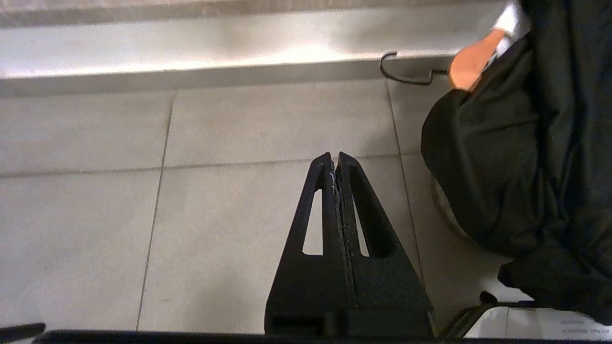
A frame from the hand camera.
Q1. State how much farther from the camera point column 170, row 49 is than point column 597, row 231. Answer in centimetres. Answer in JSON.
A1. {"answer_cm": 41}

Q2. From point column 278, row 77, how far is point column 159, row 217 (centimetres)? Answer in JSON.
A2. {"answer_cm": 45}

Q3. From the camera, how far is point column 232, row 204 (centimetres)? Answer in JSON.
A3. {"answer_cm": 73}

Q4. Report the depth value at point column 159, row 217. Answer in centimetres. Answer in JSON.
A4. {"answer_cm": 72}

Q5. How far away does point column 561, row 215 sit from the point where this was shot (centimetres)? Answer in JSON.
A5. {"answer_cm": 36}

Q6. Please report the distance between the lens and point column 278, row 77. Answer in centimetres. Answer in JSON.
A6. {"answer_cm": 82}

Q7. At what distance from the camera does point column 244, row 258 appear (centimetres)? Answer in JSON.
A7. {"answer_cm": 68}

